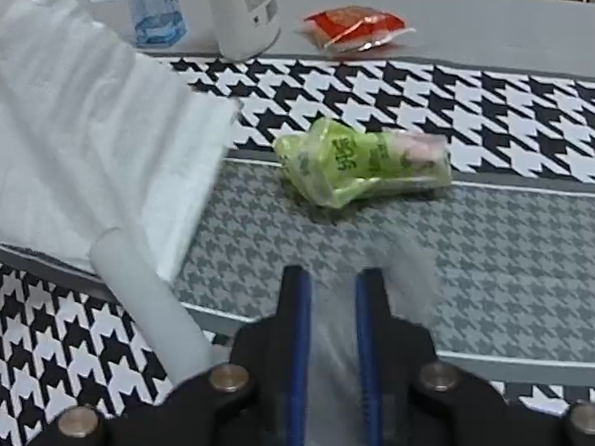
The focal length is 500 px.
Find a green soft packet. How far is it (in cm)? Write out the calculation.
Pixel: (362, 160)
Opposite edges: (284, 173), (443, 139)
Span in pixels = sqrt((443 - 284)^2 + (173 - 139)^2) = 163 px
True span ≈ 8.2 cm
Depth = focal length * true span / span in pixels = 500 * 8.2 / 163 = 25.2 cm
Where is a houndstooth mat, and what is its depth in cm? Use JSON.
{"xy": [573, 121], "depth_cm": 29.8}
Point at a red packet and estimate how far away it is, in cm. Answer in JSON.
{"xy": [354, 27], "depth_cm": 37.4}
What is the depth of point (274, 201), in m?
0.267
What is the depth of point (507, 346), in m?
0.184
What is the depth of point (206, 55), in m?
0.419
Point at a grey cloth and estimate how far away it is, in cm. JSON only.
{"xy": [330, 379], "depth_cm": 11.4}
